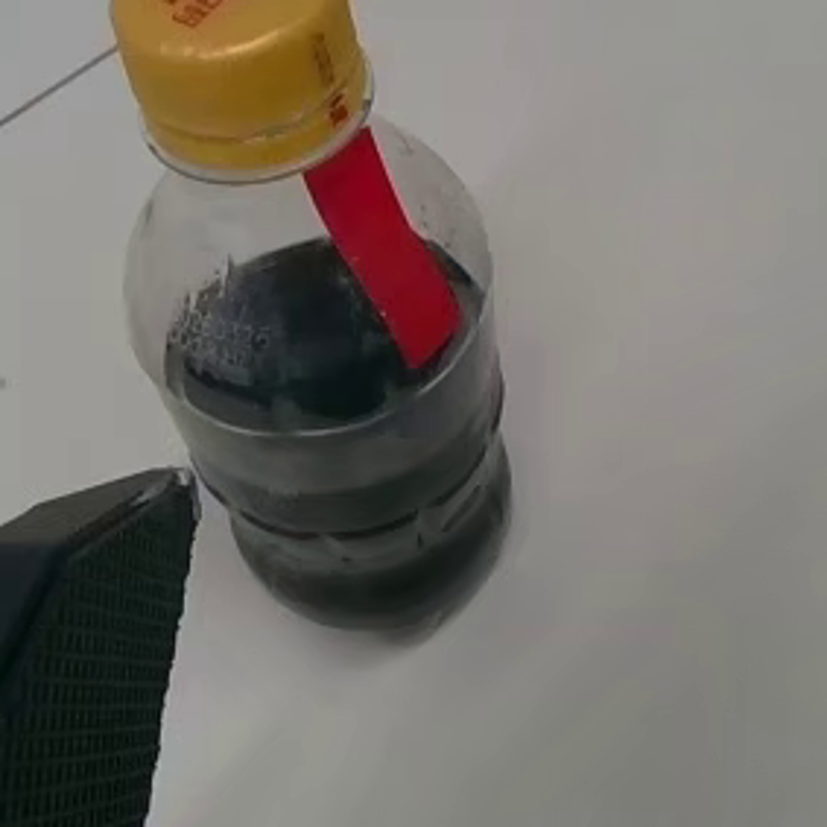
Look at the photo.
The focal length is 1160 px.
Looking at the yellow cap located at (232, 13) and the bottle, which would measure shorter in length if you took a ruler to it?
yellow cap
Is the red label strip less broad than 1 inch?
Yep
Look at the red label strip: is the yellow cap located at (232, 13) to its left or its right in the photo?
left
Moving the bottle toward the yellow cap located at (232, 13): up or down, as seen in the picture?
up
